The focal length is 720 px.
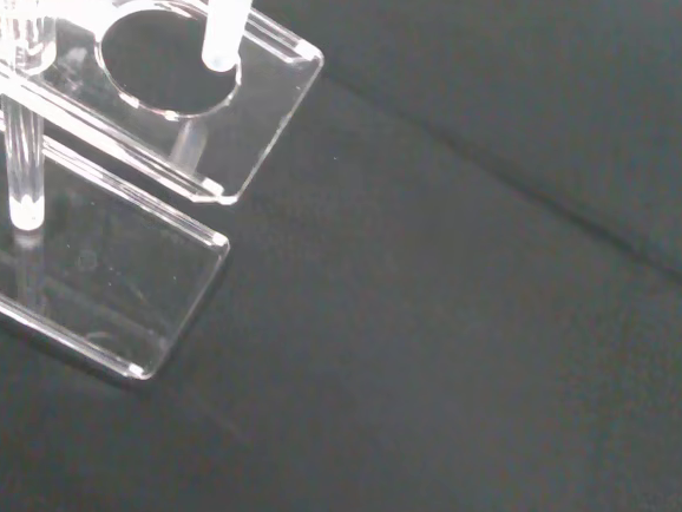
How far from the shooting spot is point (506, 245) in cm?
50.0

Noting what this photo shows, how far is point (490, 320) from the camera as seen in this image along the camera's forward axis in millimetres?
469

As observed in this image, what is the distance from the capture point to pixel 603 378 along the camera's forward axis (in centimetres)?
48.3

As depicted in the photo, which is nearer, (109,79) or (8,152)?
(109,79)

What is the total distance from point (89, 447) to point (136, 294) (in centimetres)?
8.3

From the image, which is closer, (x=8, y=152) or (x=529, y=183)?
(x=8, y=152)

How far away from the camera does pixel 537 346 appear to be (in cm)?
47.4

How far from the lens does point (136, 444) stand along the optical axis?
36.2 centimetres

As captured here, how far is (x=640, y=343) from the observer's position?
0.51m

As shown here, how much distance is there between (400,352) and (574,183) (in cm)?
21.1

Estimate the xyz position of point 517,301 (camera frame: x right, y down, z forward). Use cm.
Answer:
(11.8, 3.0, 48.3)

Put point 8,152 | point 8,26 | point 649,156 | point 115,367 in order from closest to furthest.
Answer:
point 8,26 < point 8,152 < point 115,367 < point 649,156

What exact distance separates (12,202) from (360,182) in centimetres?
21.3

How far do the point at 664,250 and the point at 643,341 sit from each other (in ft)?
0.28

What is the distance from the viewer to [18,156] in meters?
0.32

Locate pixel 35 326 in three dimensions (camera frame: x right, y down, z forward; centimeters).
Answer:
(-15.5, 3.6, 36.7)

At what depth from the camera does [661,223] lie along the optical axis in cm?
56.3
